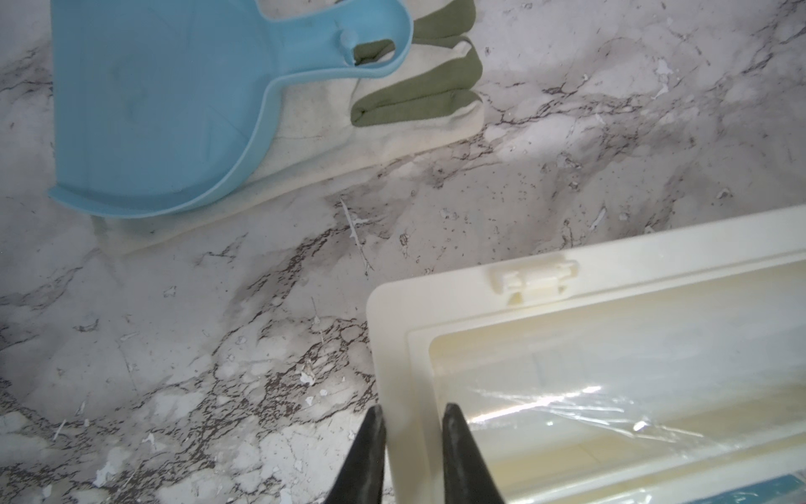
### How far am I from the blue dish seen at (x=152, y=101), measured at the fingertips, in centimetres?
21

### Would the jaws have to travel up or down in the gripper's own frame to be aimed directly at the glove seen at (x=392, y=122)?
up

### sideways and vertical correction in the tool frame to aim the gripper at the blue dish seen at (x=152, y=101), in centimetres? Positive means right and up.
(-15, 9)

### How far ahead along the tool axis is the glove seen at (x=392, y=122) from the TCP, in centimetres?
13

